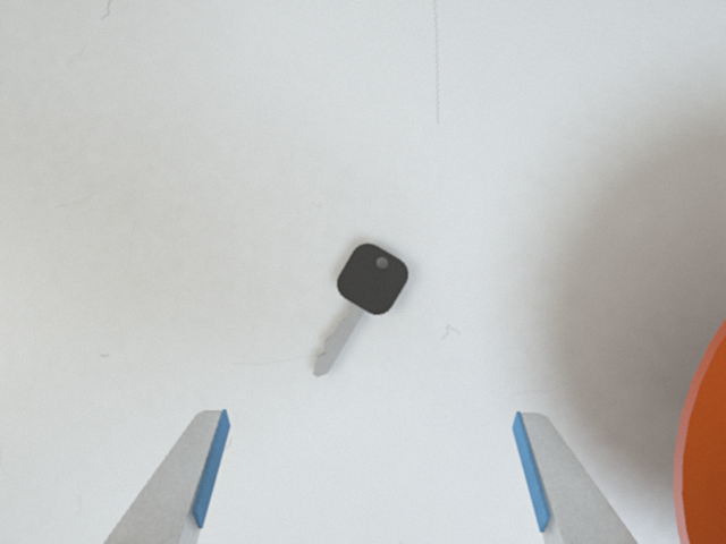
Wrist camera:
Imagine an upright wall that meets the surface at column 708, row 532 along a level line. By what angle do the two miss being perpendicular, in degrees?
~45°.
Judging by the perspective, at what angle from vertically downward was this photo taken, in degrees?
~6°.
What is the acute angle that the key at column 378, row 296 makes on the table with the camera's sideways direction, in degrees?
~60°.
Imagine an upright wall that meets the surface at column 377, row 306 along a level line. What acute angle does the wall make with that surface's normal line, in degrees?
~0°.
